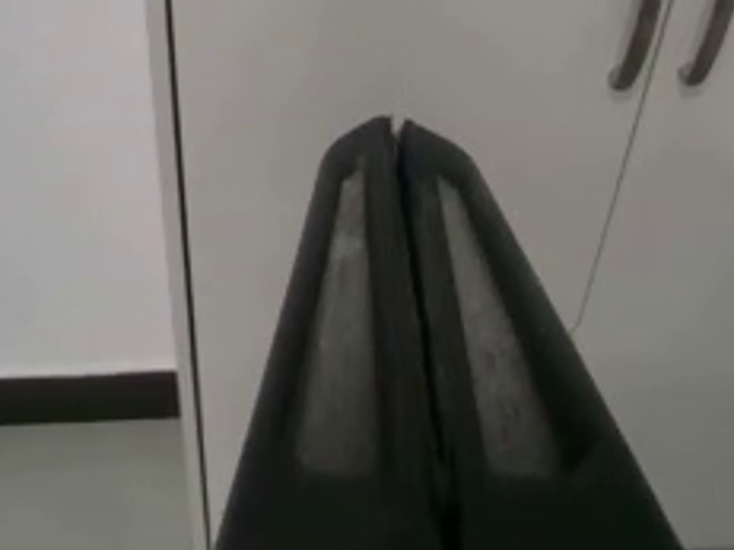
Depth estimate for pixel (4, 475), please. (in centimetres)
106.9 centimetres
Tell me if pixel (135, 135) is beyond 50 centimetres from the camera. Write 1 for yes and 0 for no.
1
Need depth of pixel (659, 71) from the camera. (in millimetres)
539 millimetres
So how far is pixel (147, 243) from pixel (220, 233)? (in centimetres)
41.1 centimetres
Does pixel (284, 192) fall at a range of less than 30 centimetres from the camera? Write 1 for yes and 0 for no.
0
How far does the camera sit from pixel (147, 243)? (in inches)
37.6 inches
